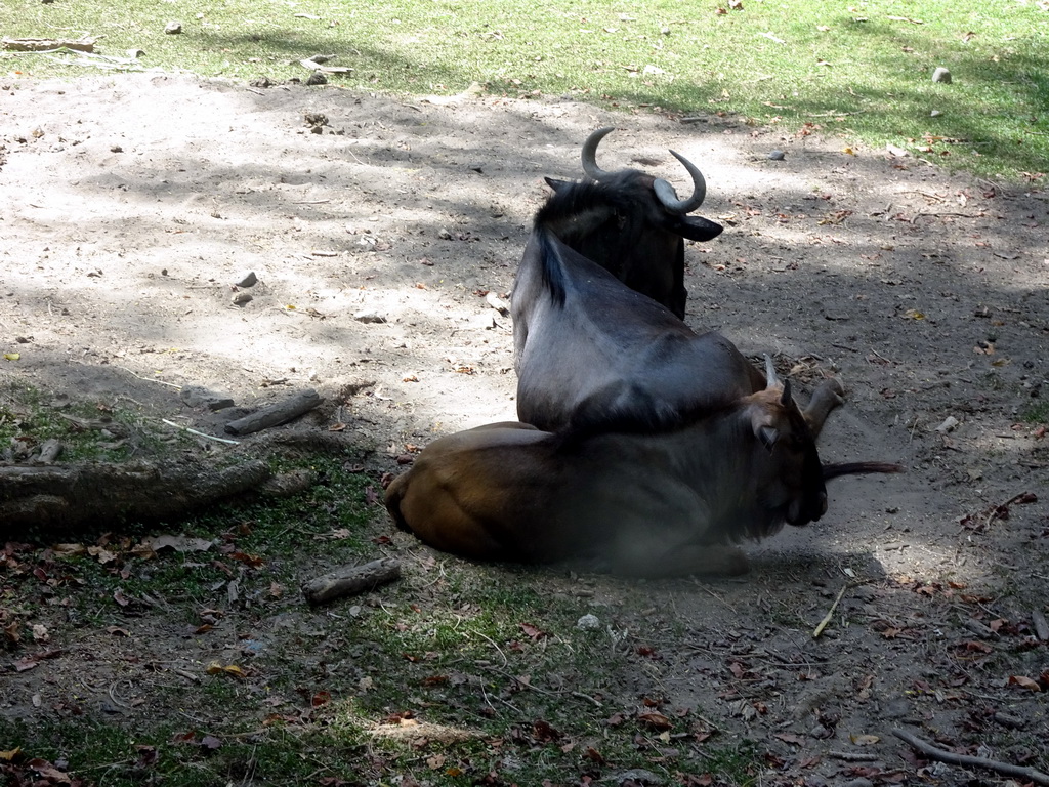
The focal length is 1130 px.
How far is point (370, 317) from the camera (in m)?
8.133
